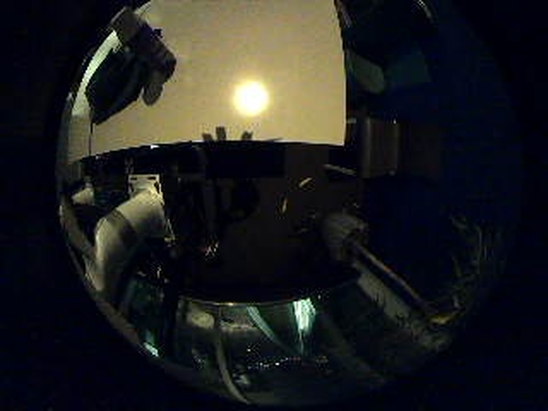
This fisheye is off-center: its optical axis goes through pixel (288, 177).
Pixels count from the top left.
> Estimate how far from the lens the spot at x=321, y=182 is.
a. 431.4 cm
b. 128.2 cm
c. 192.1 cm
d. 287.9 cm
b
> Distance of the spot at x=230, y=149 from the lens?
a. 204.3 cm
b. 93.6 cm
b
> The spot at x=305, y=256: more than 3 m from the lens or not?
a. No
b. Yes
a
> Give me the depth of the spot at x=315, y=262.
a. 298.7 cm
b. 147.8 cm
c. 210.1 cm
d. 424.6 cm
b
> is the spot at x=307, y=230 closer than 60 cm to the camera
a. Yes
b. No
b
